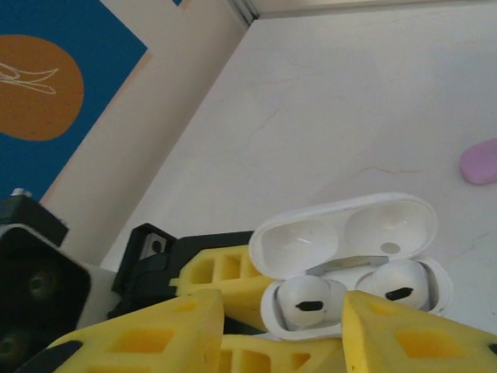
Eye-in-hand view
gripper advance needed to reach the white charging case at (349, 227) (centimetres) = 1.9
the white charging case at (349, 227) left/right of gripper = right
the white charging case at (349, 227) vertical alignment error from the gripper axis, hand camera (centimetres; count down as positive) = -1.4
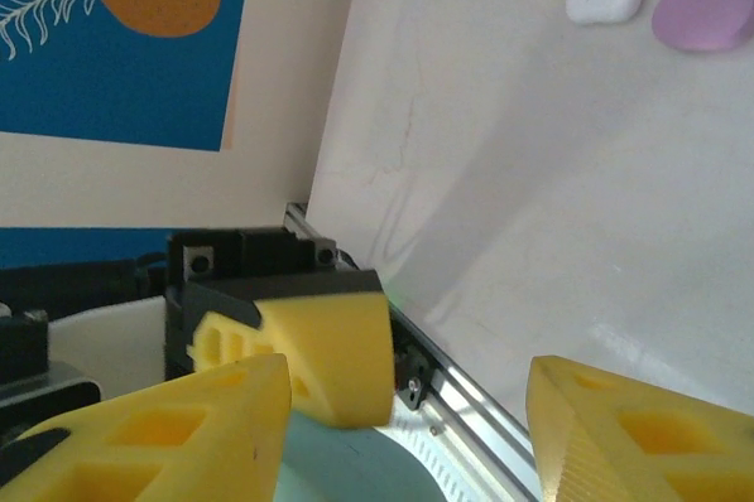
gripper advance needed to reach the pink case at (707, 14) (centimetres) = 25.4
the pink case at (707, 14) left/right of gripper = right
the pink case at (707, 14) vertical alignment error from the gripper axis, hand camera (centimetres; positive means down) = -3.9
